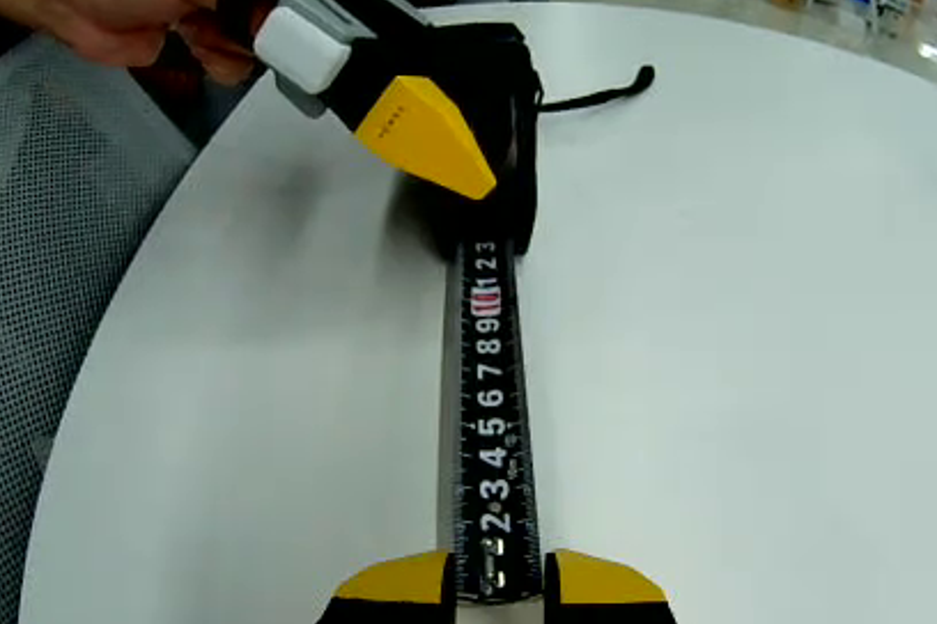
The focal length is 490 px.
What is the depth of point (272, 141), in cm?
29.4
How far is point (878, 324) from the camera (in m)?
0.187
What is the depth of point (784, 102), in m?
0.324
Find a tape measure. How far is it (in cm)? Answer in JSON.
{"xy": [499, 547], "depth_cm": 11.4}
